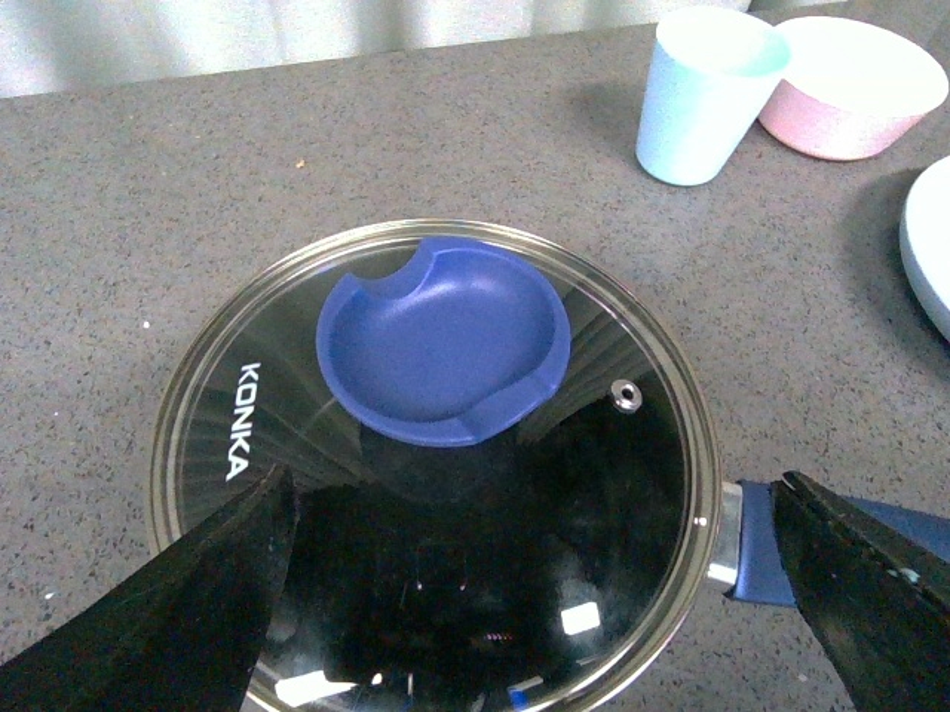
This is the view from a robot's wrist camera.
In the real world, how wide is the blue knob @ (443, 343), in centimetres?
6
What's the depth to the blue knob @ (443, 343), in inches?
6
